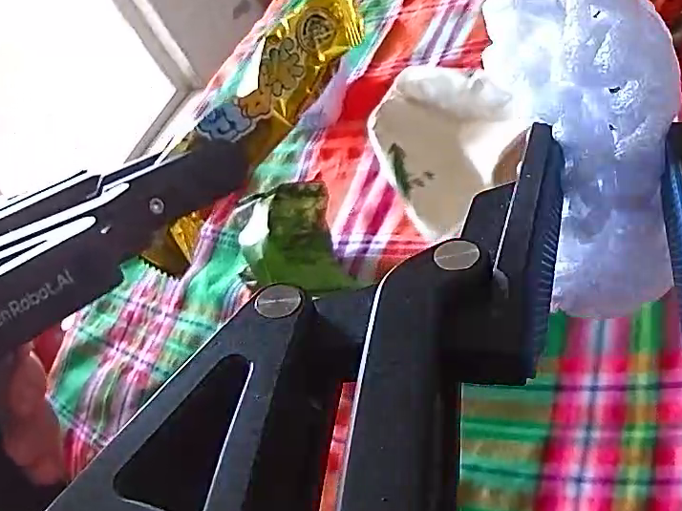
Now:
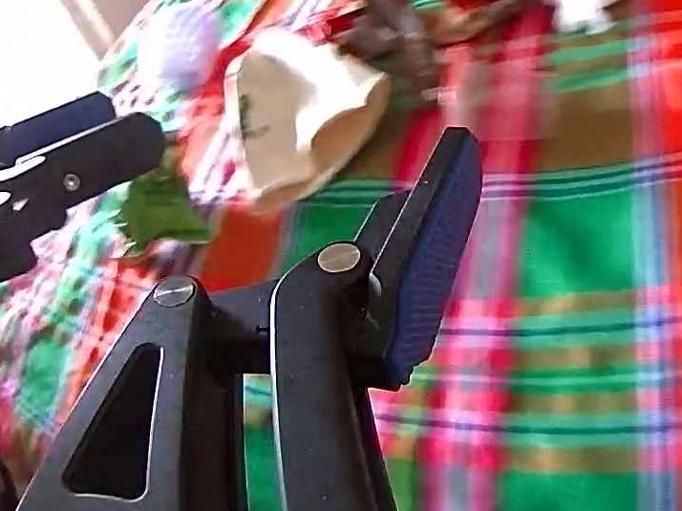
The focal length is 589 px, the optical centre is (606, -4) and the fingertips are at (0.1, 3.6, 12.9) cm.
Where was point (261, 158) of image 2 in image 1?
[431, 208]
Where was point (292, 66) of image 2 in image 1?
[444, 106]
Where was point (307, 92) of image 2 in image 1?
[466, 132]
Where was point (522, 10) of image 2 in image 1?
out of view
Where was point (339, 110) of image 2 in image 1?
[504, 148]
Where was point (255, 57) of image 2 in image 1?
[398, 97]
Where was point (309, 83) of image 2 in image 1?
[467, 123]
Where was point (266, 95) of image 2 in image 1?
[418, 140]
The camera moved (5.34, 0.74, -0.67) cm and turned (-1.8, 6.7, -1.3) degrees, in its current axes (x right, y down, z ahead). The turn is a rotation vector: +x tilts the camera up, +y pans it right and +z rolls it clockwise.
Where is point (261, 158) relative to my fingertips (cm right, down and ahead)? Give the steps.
Same point in image 1: (431, 208)
Lens distortion: too large to triangulate
Depth: about 23.6 cm
Right of the camera: about -16.3 cm
Down from the camera: about 7.6 cm
From the fingertips = (right, down, depth) - fingertips = (-16.3, 7.6, 23.6) - (0.1, 3.6, 12.9) = (-16.4, 4.0, 10.7) cm
Is that point where the fingertips would close? no
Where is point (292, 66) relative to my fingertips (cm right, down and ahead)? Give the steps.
Same point in image 1: (444, 106)
Lens distortion: too large to triangulate
Depth: about 26.2 cm
Right of the camera: about -15.6 cm
Down from the camera: about 3.5 cm
From the fingertips = (right, down, depth) - fingertips = (-15.6, 3.5, 26.2) - (0.1, 3.6, 12.9) = (-15.7, -0.1, 13.3) cm
Is that point where the fingertips would close? no
